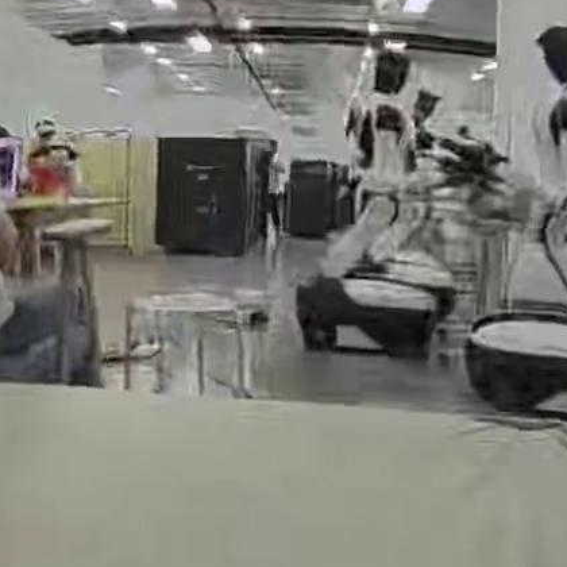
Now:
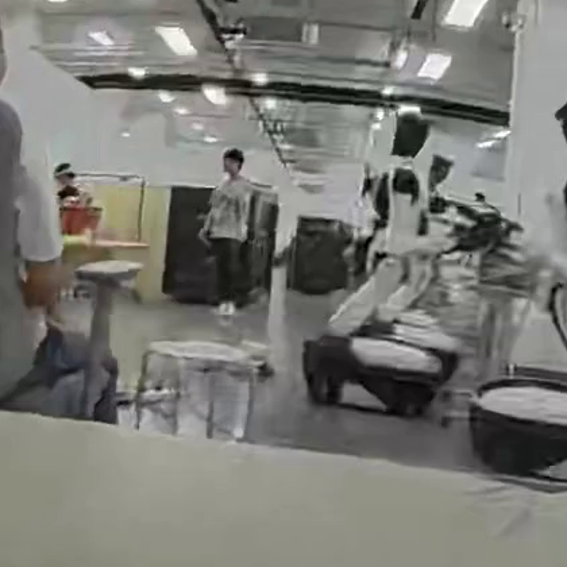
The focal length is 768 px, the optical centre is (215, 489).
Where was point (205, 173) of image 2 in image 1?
[194, 122]
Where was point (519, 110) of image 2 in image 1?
[504, 40]
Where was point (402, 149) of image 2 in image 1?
[384, 86]
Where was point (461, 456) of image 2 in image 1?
[458, 394]
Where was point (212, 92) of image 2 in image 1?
[196, 41]
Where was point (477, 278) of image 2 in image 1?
[469, 213]
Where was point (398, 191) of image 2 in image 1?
[382, 128]
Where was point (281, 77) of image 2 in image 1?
[264, 21]
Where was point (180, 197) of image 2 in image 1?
[168, 149]
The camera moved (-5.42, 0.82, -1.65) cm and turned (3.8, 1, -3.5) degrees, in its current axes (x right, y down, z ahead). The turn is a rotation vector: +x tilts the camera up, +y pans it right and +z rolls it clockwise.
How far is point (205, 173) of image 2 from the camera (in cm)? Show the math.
Match in image 1: (194, 122)
Lens distortion: too large to triangulate
Depth ≈ 734.7 cm
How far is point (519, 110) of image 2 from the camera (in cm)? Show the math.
Match in image 1: (504, 40)
Lens distortion: too large to triangulate
Depth ≈ 510.7 cm
